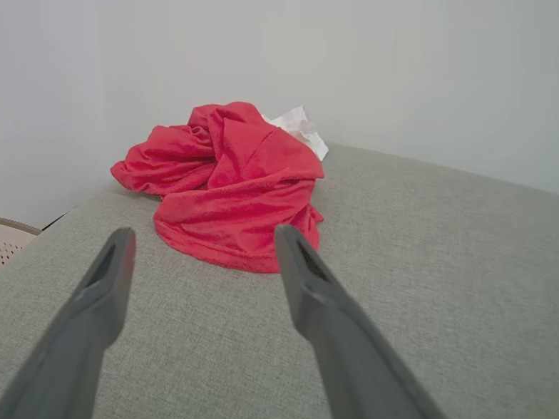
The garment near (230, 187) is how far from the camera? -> 305 mm
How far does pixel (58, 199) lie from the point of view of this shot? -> 832 mm
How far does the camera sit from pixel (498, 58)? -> 632 mm
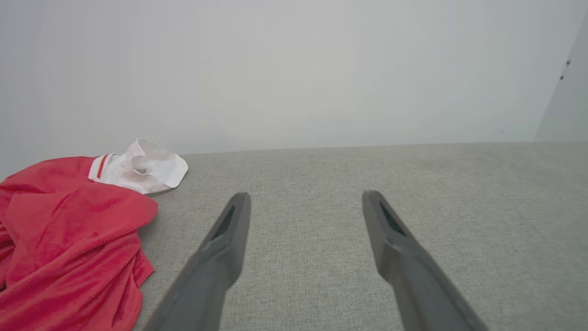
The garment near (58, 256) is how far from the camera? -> 231 mm
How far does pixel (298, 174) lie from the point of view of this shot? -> 397 mm
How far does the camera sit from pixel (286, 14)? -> 534 mm
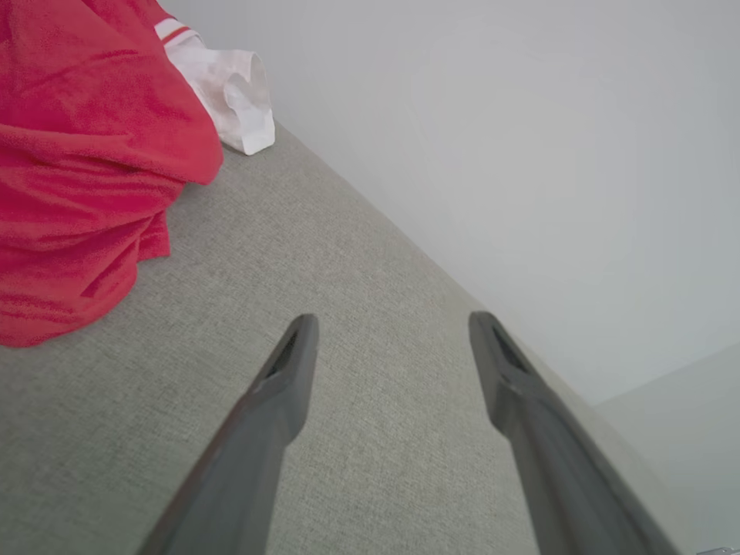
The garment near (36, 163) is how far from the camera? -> 155 mm
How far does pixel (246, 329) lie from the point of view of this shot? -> 219 mm
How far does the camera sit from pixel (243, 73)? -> 288 mm
